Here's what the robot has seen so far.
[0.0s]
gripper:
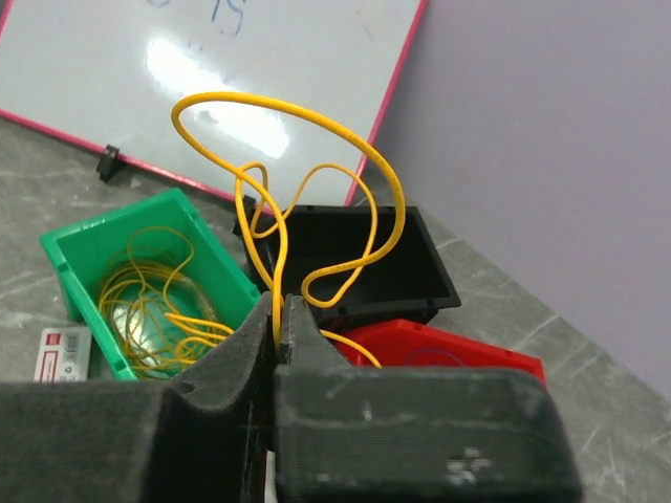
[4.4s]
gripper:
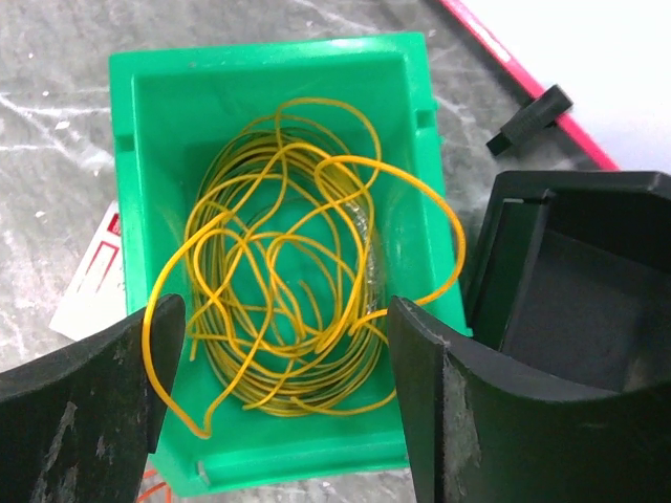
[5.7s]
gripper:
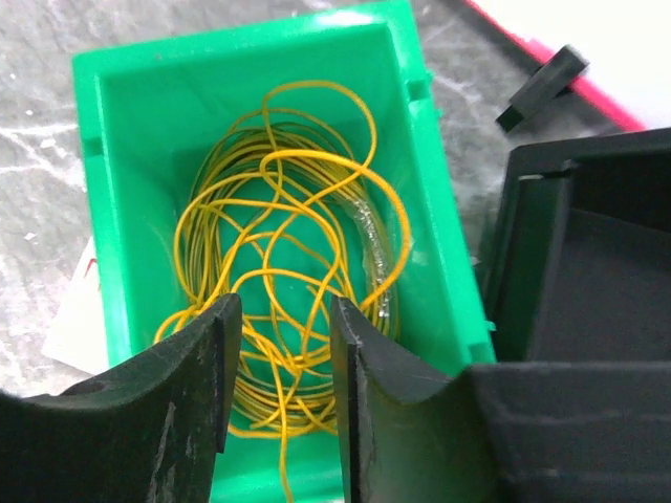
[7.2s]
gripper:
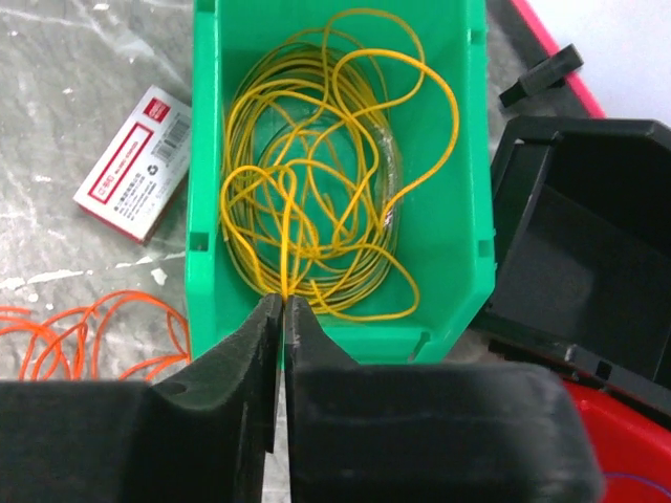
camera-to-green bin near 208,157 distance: 16.1 cm
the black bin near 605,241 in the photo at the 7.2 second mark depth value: 30.0 cm
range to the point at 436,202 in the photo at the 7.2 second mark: 21.3 cm
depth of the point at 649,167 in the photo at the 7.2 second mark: 23.7 cm
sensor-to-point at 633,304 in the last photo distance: 30.3 cm
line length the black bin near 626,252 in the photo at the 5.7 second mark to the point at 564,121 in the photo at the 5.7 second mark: 7.3 cm
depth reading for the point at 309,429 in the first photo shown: 3.1 cm
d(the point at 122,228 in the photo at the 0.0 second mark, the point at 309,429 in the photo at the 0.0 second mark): 38.7 cm
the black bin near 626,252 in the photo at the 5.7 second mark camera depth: 23.5 cm
